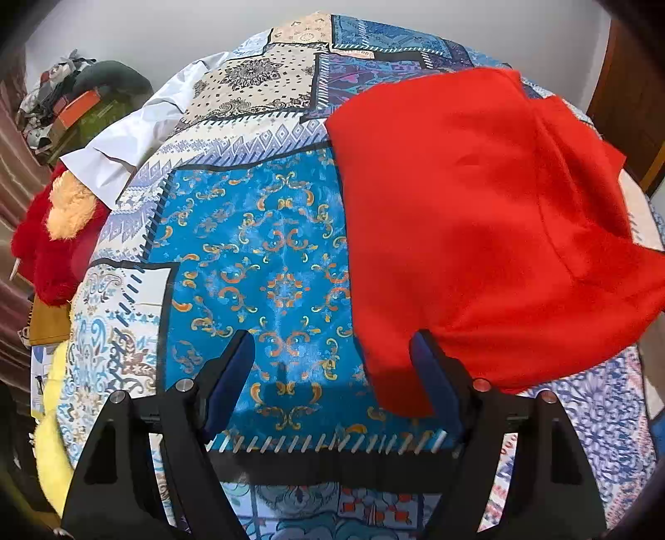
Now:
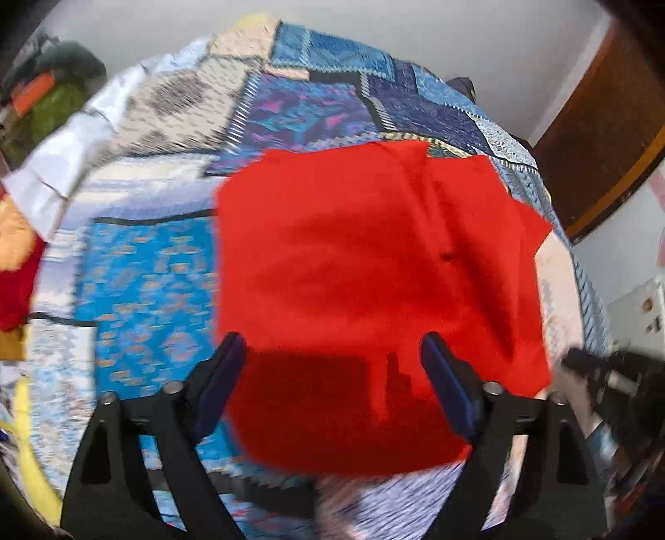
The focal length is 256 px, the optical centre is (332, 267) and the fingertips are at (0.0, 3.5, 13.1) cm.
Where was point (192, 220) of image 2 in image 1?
[295, 157]
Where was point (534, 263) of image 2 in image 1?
[620, 190]
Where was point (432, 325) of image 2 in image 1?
[569, 223]
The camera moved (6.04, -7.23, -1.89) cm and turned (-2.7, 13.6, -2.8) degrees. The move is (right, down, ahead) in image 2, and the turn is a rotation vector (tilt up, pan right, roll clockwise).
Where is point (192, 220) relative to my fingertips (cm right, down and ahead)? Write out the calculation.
In image 1: (295, 157)
Lens distortion: noticeable, but triangulation still works here
Without the rotation = (295, 157) rotated by (2.7, -13.6, 2.8) degrees = (234, 131)
Disparity in y = 131 − 220 = -89 px
Pixels from centre = 131 − 267 = -136 px
Depth = (focal length × move down − pixels from centre × move ahead) ÷ disparity = (256 × (-7.23) − (-136) × (-1.89)) ÷ (-89) = (-1850.88 − 257.04) ÷ (-89) = -2107.92 ÷ (-89) = 23.7 cm
Right of the camera ≈ -14.8 cm
Down from the camera ≈ -5.0 cm
Offset = (right, down, depth) − fingertips = (-14.8, -5.0, 23.7) − (0.0, 3.5, 13.1) = (-14.8, -8.5, 10.6) cm
Between the fingers? no
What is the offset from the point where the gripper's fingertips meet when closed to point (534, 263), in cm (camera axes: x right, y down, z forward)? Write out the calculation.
In image 1: (620, 190)
Lens distortion: too large to triangulate
Depth ≈ 18.8 cm
Right of the camera ≈ 19.3 cm
Down from the camera ≈ -0.5 cm
Offset = (right, down, depth) − fingertips = (19.3, -0.5, 18.8) − (0.0, 3.5, 13.1) = (19.3, -4.0, 5.7) cm
Between the fingers? no
